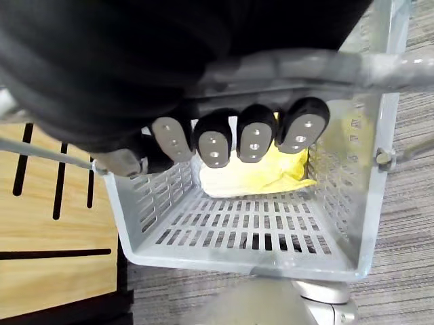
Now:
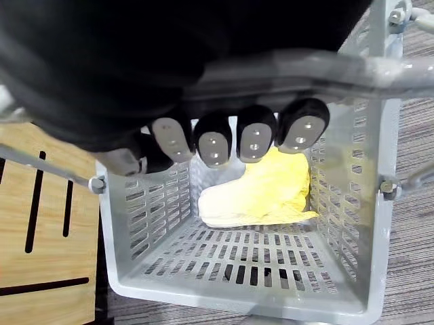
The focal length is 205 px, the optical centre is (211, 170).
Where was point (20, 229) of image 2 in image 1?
[48, 198]
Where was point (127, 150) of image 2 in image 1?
on the gripper
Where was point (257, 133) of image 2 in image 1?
on the gripper
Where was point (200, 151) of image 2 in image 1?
on the gripper
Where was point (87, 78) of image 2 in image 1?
on the gripper
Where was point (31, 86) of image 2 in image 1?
on the gripper
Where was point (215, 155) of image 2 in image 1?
on the gripper
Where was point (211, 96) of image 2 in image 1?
on the gripper
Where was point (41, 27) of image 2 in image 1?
on the gripper
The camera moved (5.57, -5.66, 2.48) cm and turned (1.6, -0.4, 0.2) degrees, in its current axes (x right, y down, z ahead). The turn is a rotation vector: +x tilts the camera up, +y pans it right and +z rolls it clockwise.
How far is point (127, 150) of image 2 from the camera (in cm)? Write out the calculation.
In image 1: it moves with the camera, so can't triangulate
Depth by eye ≈ 8.3 cm
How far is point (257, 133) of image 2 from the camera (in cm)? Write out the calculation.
In image 1: it moves with the camera, so can't triangulate
Depth by eye ≈ 8.2 cm
